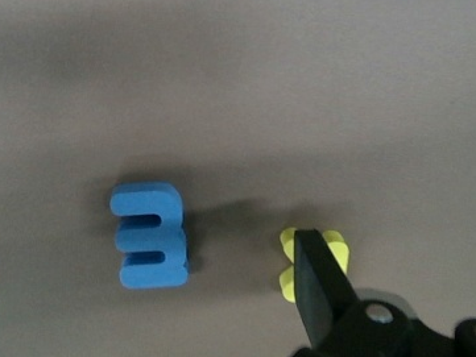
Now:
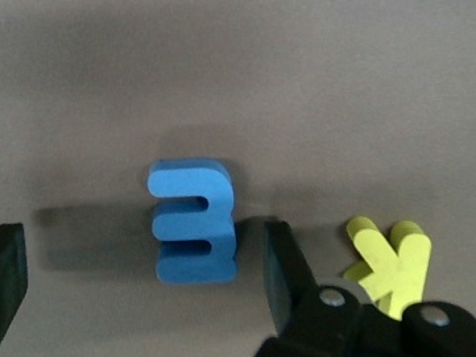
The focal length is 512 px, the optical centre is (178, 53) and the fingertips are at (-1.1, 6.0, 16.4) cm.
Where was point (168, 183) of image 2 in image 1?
[127, 204]
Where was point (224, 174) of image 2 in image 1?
[175, 195]
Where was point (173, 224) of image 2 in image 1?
[132, 238]
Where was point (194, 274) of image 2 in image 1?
[151, 279]
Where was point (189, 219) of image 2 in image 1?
[145, 233]
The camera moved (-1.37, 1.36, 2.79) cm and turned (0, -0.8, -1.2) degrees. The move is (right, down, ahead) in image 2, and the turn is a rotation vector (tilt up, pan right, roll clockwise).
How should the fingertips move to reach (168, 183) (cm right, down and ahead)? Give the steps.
In image 1: (127, 204)
Lens distortion: small
Without the rotation = (127, 204) rotated by (0, 0.8, 1.2) degrees = (131, 203)
Shift in x = 131 - 168 = -37 px
Pixels from centre = 131 - 178 = -47 px
Depth = (focal length × move right - pixels from centre × move ahead) / shift = (512 × (-1.37) - (-47) × 2.79) / (-37) = (-701.44 - (-131.13)) / (-37) = -570.31 / (-37) = 15.4 cm
Right of the camera = (x - centre x) × depth / focal length = (168 - 178) × 15.4 / 512 = -0.3 cm
Down from the camera = (y - centre y) × depth / focal length = (183 - 53) × 15.4 / 512 = 3.9 cm
Offset = (right, down, depth) - fingertips = (-0.3, 3.9, 15.4) - (-1.1, 6.0, 16.4) = (0.8, -2.1, -1.0) cm
Would the fingertips close on that exact spot? no
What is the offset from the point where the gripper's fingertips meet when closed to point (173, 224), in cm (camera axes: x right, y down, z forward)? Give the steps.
In image 1: (132, 238)
Lens distortion: small
Without the rotation = (132, 238) rotated by (0, 0.8, 1.2) degrees = (135, 237)
Shift in x = 135 - 173 = -38 px
Pixels from centre = 135 - 178 = -43 px
Depth = (focal length × move right - pixels from centre × move ahead) / shift = (512 × (-1.37) - (-43) × 2.79) / (-38) = (-701.44 - (-119.97)) / (-38) = -581.47 / (-38) = 15.3 cm
Right of the camera = (x - centre x) × depth / focal length = (173 - 178) × 15.3 / 512 = -0.1 cm
Down from the camera = (y - centre y) × depth / focal length = (224 - 53) × 15.3 / 512 = 5.1 cm
Offset = (right, down, depth) - fingertips = (-0.1, 5.1, 15.3) - (-1.1, 6.0, 16.4) = (1.0, -0.9, -1.1) cm
Would the fingertips close on that exact spot? yes
